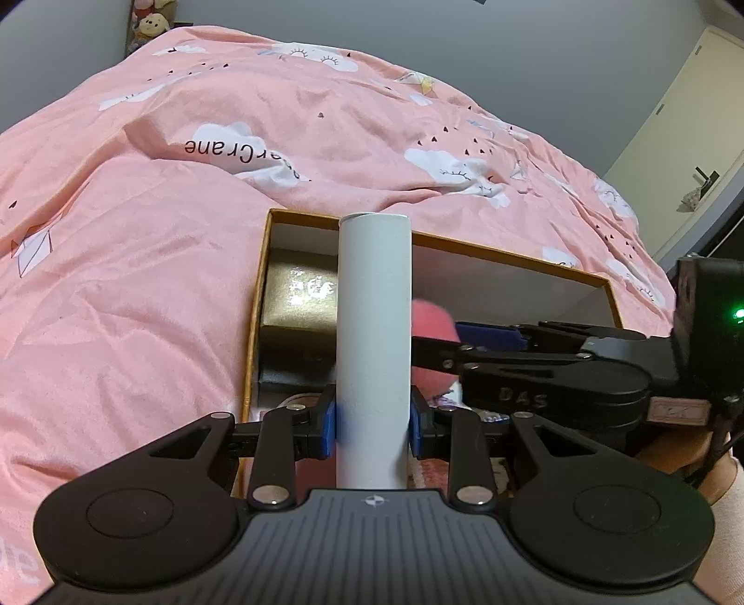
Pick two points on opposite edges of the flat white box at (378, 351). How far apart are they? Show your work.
Real size ≈ 2.6 cm
Edge pixels: (336, 350), (410, 352)
Apparent size = √((410 - 336)² + (352 - 350)²) = 74 px
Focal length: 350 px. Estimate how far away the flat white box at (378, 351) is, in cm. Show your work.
Depth = focal length · real size / apparent size = 350 · 2.6 / 74 = 12.3 cm
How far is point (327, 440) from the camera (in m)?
0.10
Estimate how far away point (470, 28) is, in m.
1.37
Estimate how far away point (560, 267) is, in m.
0.25
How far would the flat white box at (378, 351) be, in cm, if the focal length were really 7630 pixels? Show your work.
Depth = focal length · real size / apparent size = 7630 · 2.6 / 74 = 268.1 cm
